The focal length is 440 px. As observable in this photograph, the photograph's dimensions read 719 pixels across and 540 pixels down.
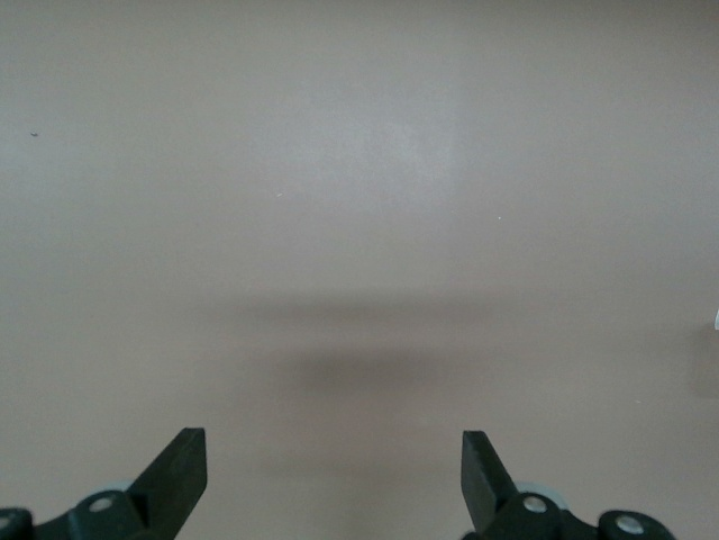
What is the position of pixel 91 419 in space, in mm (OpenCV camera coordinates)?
(-360, 191, 572)

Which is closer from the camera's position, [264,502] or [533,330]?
[533,330]

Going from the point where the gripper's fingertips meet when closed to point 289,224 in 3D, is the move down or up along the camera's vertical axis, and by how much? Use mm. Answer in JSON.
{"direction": "up", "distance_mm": 124}

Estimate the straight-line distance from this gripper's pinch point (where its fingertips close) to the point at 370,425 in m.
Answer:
0.428

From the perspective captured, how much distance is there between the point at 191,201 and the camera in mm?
529

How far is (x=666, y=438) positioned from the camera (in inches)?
22.41

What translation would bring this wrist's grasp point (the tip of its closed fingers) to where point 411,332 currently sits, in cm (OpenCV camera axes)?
(7.2, 1.0, 38.7)

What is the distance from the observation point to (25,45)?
1.654 ft

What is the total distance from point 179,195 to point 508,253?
1.341 feet

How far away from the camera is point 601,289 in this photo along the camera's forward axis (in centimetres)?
54.1

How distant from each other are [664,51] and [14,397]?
2.982 feet

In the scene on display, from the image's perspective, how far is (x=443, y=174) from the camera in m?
0.522

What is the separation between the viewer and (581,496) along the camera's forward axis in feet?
1.914

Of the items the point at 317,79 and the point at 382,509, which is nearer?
the point at 317,79

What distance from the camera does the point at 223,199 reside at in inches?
20.80

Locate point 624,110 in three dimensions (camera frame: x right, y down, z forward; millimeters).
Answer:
(307, -193, 508)

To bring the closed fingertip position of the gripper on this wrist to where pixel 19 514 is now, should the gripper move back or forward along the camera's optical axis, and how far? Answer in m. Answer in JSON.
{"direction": "back", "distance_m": 0.064}

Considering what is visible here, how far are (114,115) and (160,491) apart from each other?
527 mm

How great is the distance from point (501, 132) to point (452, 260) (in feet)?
0.532

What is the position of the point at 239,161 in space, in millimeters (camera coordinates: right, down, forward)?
(-148, -136, 521)

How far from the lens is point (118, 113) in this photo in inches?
20.25

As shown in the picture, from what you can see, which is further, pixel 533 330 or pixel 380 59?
pixel 533 330

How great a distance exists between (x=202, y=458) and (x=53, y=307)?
521 mm

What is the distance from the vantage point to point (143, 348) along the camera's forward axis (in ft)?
1.828

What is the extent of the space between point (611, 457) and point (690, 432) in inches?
4.17
